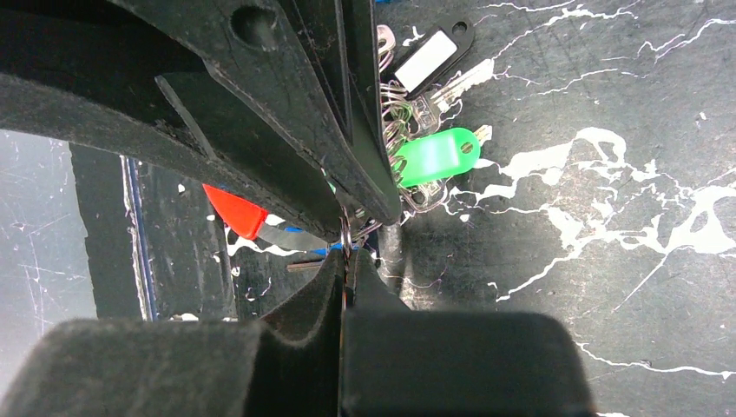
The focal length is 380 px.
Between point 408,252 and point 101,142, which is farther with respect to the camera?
point 408,252

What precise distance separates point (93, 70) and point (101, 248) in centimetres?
25.0

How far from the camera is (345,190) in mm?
114

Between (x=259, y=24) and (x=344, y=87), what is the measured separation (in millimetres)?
31

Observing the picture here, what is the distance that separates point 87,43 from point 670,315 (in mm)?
218

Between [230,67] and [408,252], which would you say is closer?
[230,67]

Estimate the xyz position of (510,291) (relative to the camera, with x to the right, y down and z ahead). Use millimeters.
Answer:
(69, 38, 181)

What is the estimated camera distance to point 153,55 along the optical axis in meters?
0.081

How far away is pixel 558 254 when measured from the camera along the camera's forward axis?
6.79 inches

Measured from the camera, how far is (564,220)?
17.0cm

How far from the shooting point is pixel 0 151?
0.984ft

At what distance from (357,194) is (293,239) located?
4.41 inches

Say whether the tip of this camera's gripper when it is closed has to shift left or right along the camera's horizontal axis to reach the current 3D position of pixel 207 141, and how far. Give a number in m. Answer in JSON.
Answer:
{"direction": "left", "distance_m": 0.031}

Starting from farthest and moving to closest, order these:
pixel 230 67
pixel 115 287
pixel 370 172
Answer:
1. pixel 115 287
2. pixel 370 172
3. pixel 230 67

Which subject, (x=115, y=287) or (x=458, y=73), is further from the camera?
(x=115, y=287)

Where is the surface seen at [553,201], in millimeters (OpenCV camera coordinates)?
(84, -5, 171)

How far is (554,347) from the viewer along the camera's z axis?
3.2 cm

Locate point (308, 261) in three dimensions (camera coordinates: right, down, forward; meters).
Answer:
(-0.035, 0.028, 0.217)

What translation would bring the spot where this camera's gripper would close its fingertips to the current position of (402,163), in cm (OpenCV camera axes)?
(2.3, -3.9, 1.8)

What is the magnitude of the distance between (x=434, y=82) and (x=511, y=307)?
115 millimetres

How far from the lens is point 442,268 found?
191 millimetres

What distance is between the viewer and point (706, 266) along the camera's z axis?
0.155m

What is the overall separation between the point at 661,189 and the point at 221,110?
6.82 inches

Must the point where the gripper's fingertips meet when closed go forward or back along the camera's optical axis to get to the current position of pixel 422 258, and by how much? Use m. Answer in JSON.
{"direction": "forward", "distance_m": 0.045}

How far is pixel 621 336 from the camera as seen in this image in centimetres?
16.7

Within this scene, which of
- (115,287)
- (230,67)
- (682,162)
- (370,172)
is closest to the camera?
(230,67)

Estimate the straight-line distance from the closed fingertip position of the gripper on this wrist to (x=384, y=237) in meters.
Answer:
0.053
